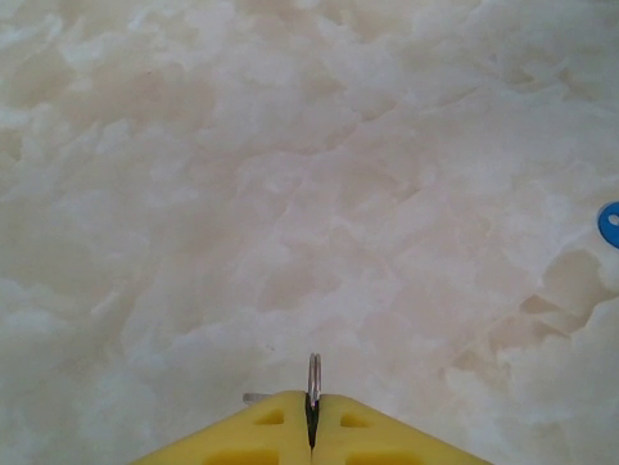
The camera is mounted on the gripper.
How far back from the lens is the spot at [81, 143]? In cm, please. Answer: 24.7 cm.
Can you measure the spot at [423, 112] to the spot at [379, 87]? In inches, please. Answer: 1.0 in.
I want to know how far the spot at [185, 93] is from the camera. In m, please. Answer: 0.256 m.
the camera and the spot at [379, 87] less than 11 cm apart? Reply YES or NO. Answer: NO.
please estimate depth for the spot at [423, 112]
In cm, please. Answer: 24.3 cm.
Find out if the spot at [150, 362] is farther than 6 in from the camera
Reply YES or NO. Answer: YES.
